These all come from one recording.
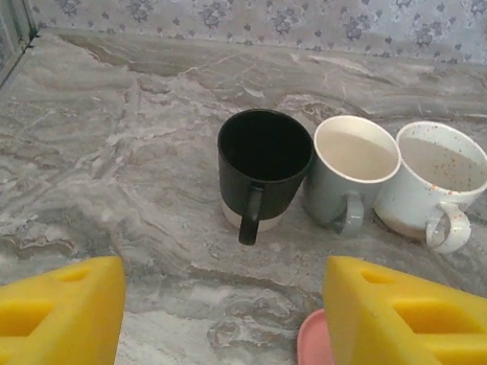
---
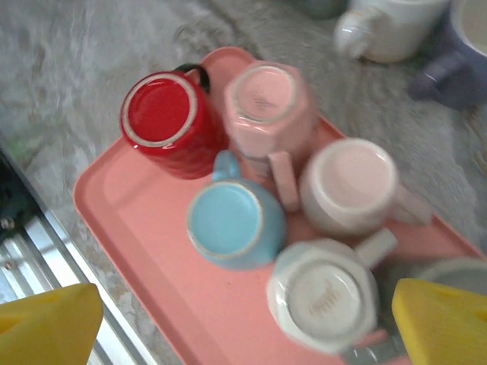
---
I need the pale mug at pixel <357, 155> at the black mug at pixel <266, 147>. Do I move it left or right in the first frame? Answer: left
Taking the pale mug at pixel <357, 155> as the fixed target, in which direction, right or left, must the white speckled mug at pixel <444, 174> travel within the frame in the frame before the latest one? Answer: left
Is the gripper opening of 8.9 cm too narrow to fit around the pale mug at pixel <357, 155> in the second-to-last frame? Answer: nope
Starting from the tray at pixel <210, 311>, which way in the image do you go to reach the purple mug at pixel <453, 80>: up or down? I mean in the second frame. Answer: up
